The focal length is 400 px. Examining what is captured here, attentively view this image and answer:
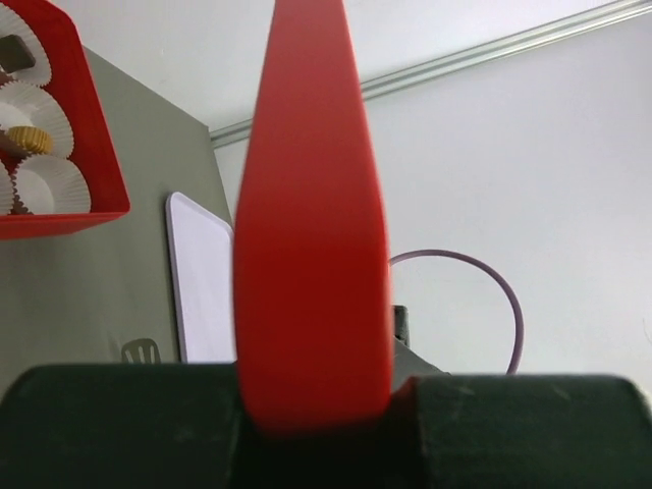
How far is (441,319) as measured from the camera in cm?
81.7

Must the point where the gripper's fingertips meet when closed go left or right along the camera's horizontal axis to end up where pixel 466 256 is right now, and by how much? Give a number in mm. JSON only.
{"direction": "right", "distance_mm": 268}

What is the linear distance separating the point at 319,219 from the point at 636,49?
3.306 feet

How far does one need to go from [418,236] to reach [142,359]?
56.7 centimetres

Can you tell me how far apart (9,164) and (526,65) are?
0.86 m

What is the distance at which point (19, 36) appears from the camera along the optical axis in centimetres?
35.8

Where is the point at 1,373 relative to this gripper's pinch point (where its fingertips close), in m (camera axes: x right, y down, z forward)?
(-0.242, 0.075, 0.138)

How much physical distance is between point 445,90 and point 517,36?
0.17 meters

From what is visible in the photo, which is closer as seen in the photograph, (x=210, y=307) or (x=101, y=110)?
(x=101, y=110)

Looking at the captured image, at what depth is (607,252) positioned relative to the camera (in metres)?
0.77

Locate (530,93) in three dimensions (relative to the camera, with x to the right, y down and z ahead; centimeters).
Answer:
(40.0, -30.5, 79.2)

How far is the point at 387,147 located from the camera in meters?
0.83

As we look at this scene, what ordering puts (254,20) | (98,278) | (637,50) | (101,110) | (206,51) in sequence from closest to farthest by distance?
1. (101,110)
2. (98,278)
3. (254,20)
4. (206,51)
5. (637,50)

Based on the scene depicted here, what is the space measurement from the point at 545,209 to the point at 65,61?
80.2cm

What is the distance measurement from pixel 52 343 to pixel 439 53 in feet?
2.60

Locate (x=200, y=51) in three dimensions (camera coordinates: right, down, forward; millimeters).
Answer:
(-189, -279, 568)

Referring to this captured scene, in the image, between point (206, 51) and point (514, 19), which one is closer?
point (206, 51)

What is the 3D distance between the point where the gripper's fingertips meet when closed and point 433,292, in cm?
70.7

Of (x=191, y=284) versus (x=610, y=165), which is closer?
(x=191, y=284)

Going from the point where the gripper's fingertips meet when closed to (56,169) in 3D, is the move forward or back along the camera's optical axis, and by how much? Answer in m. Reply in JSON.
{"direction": "forward", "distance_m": 0.208}

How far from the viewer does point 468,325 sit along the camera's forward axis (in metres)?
0.81

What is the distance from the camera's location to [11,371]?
29.5 cm

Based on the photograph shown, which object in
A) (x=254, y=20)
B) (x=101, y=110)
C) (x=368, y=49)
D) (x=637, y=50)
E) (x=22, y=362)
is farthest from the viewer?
(x=637, y=50)

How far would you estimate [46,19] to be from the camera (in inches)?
14.58

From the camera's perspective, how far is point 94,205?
0.39 m

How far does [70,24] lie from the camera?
0.37 m

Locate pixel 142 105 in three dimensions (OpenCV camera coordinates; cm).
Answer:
(-28.0, -20.7, 58.4)
